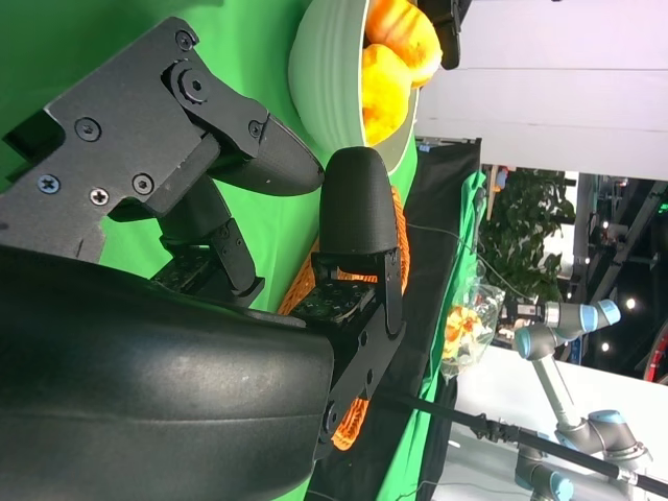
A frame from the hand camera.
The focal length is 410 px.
Let me know the depth of the surface at (300,240). Use mm. No need to be exact.
474
Is it the case that the surface at (355,473) lies farther from the camera than the surface at (524,222)? Write 1 for yes and 0 for no.
0
How long would a straight line from the surface at (524,222) to the surface at (355,473) be, in mm? No need to be exact.
4249
State how much farther from the camera the surface at (593,485) is than the surface at (413,412). Use mm. No need to be exact.
525
How far does the camera sit from the surface at (526,48), in mm? No need to be exact.
2213
